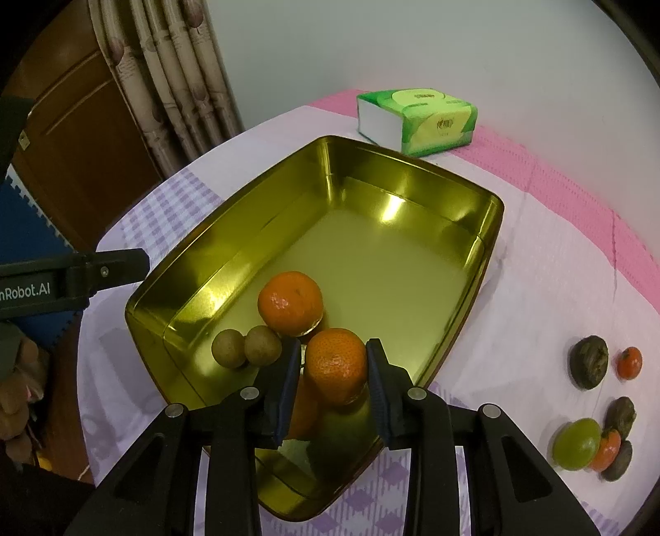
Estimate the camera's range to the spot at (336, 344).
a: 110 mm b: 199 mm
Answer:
a: 110 mm
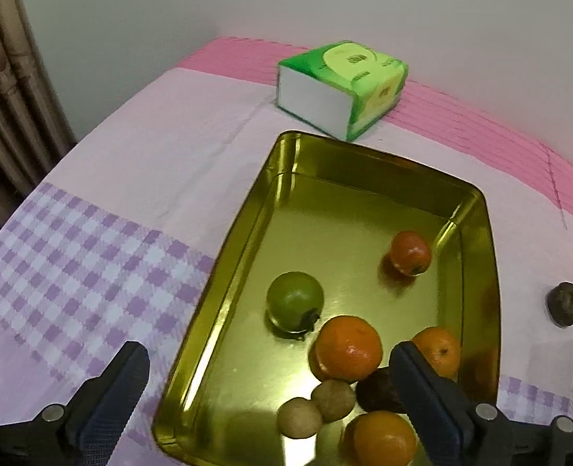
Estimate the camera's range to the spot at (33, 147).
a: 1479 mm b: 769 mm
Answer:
b: 769 mm
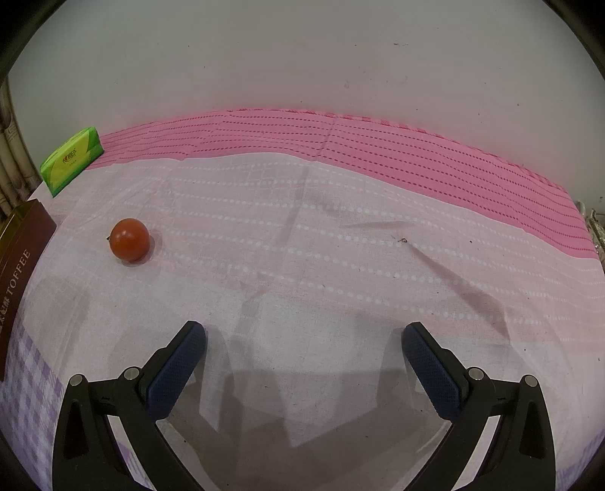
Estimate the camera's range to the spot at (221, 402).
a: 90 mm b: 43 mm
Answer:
a: 90 mm
